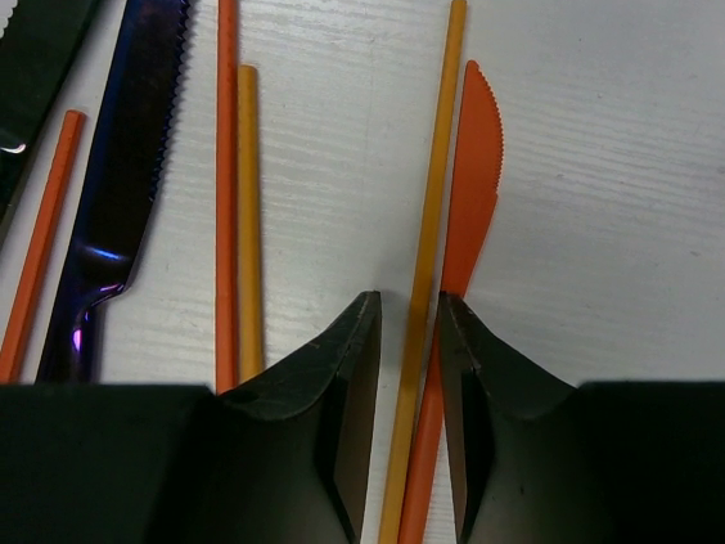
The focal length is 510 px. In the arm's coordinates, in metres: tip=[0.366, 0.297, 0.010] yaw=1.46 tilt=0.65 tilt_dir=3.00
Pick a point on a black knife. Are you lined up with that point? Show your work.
Black knife: at (121, 183)
Going straight down, the gripper lands at: (406, 298)
Error right in the image: about -0.082 m
Error up in the image: about 0.036 m
Image right, in the arm's axes = (cos(yaw), sin(yaw)) = (cos(1.46), sin(1.46)) = (0.111, 0.994)
Image up, in the arm's axes = (-sin(yaw), cos(yaw)) = (-0.994, 0.111)
Move = error right * image right + error up * image up = -0.082 * (0.111, 0.994) + 0.036 * (-0.994, 0.111) = (-0.045, -0.078) m
New position = tip + move = (0.366, 0.297) + (-0.045, -0.078) = (0.321, 0.219) m
Length of the move = sqrt((-0.045)^2 + (-0.078)^2) = 0.090 m
Lined up (within 0.02 m)? 0.090 >= 0.02, so no
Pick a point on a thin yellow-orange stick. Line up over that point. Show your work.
Thin yellow-orange stick: at (429, 228)
Going straight down, the gripper lands at: (406, 298)
Error right in the image: about 0.007 m
Error up in the image: about 0.021 m
Image right, in the arm's axes = (cos(yaw), sin(yaw)) = (cos(1.46), sin(1.46)) = (0.111, 0.994)
Image up, in the arm's axes = (-sin(yaw), cos(yaw)) = (-0.994, 0.111)
Move = error right * image right + error up * image up = 0.007 * (0.111, 0.994) + 0.021 * (-0.994, 0.111) = (-0.020, 0.009) m
New position = tip + move = (0.366, 0.297) + (-0.020, 0.009) = (0.346, 0.306) m
Length of the move = sqrt((-0.020)^2 + 0.009^2) = 0.022 m
Lined up to begin with (within 0.02 m)? 0.022 >= 0.02, so no
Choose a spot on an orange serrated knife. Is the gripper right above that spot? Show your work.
Orange serrated knife: at (478, 152)
Going straight down, the gripper lands at: (406, 298)
Error right in the image: about 0.021 m
Error up in the image: about 0.044 m
Image right, in the arm's axes = (cos(yaw), sin(yaw)) = (cos(1.46), sin(1.46)) = (0.111, 0.994)
Image up, in the arm's axes = (-sin(yaw), cos(yaw)) = (-0.994, 0.111)
Move = error right * image right + error up * image up = 0.021 * (0.111, 0.994) + 0.044 * (-0.994, 0.111) = (-0.041, 0.026) m
New position = tip + move = (0.366, 0.297) + (-0.041, 0.026) = (0.325, 0.323) m
Length of the move = sqrt((-0.041)^2 + 0.026^2) = 0.049 m
Lined up (within 0.02 m)? 0.049 >= 0.02, so no
